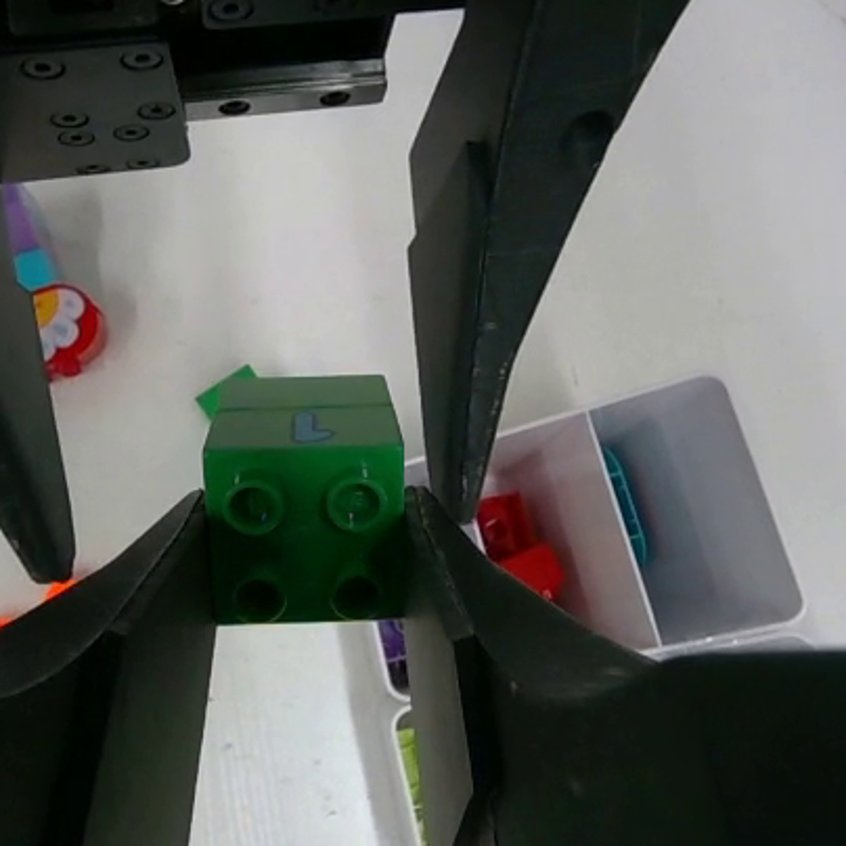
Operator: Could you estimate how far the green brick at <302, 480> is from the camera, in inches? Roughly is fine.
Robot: Roughly 5 in
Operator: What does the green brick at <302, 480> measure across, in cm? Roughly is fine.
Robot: Roughly 3 cm
